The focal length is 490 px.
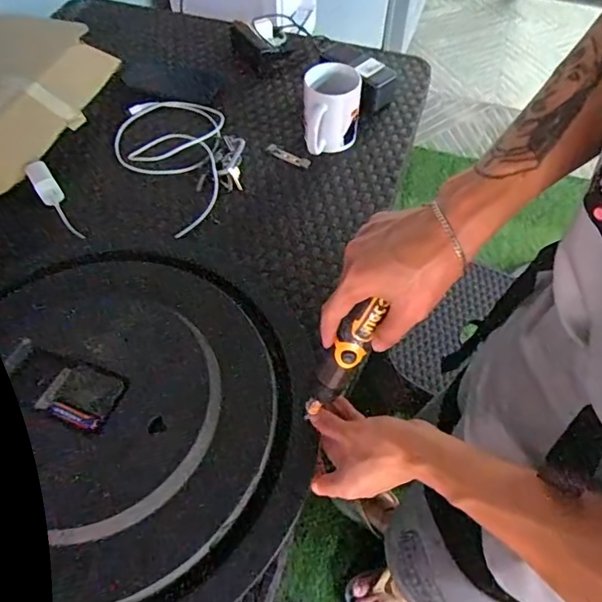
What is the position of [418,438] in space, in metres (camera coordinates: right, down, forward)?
(0.094, 0.110, 0.394)

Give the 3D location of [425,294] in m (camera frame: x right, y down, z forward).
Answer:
(0.092, -0.005, 0.363)

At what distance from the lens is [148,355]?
1.695 ft

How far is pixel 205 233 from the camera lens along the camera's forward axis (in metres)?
0.653

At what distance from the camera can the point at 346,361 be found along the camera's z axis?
1.400 feet

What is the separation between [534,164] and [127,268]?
44.8 centimetres

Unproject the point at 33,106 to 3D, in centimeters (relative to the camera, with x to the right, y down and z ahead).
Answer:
(-37.1, -27.0, 68.5)

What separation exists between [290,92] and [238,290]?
391 mm

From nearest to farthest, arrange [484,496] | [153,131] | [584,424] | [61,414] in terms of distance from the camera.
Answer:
[584,424]
[484,496]
[61,414]
[153,131]

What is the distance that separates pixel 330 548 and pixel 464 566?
64.3 cm

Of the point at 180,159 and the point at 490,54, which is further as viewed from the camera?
the point at 490,54

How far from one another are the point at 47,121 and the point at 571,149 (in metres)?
0.668

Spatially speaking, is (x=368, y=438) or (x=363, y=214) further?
(x=363, y=214)

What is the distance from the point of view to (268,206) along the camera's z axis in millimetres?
690

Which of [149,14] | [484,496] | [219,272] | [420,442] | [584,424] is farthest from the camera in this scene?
[149,14]

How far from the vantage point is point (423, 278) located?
356 mm

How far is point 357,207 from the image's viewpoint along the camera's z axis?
2.284 ft

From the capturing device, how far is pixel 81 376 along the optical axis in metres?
0.487

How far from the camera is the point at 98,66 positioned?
30.09 inches

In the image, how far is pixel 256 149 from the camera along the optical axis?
2.431ft

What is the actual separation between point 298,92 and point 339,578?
3.089 feet

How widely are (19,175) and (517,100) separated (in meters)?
1.441

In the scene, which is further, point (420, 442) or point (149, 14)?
point (149, 14)
